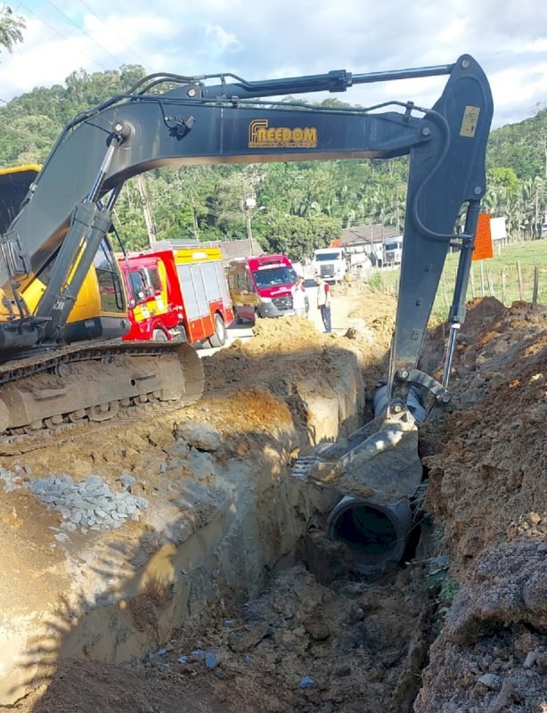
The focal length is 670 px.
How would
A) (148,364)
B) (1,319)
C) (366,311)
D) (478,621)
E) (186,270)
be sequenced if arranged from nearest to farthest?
(478,621) < (1,319) < (148,364) < (186,270) < (366,311)

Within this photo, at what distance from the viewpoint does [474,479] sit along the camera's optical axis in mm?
5027

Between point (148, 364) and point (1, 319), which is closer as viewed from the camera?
point (1, 319)

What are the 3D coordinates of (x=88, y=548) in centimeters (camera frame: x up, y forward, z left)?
(-153, 531, 148)

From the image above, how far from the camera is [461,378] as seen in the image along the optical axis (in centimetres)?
997

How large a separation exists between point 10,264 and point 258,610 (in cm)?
426

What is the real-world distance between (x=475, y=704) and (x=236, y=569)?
13.8ft

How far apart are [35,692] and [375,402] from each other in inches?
369

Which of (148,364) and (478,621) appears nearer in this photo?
(478,621)

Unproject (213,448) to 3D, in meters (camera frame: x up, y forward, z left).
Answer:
(-1.03, 7.43, 0.67)

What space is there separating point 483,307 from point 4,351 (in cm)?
1157

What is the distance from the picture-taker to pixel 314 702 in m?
4.99

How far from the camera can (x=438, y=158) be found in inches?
260

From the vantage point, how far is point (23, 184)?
7965mm

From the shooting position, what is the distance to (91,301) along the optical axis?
8109mm

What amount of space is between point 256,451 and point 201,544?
6.10 feet

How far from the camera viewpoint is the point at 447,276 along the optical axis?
112ft

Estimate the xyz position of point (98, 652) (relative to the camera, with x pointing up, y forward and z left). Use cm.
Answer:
(-212, 476, 125)

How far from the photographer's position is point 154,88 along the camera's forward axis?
301 inches

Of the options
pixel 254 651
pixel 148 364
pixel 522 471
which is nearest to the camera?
pixel 522 471

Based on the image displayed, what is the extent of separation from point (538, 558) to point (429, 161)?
4.60 m

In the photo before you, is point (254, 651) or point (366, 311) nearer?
point (254, 651)

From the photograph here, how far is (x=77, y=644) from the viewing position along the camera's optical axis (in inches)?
183
